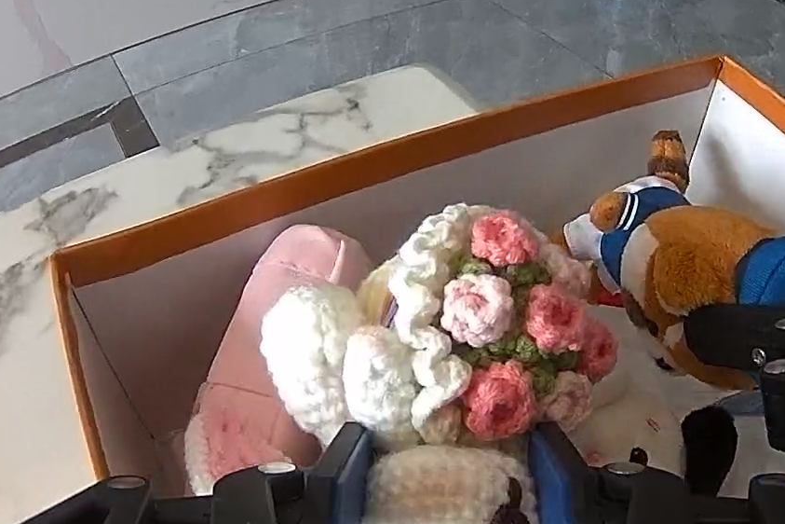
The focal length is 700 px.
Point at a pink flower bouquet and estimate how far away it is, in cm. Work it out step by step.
Location: (516, 318)
Endpoints: (519, 219), (535, 422)
Size in pixels = sqrt((535 - 519)^2 + (422 - 219)^2) = 204 px
Actual size ≈ 4.4 cm
Depth = focal length * actual size / size in pixels = 700 * 4.4 / 204 = 15.1 cm
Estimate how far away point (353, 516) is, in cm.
12.0
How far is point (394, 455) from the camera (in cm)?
13.7
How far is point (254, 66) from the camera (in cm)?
125.2
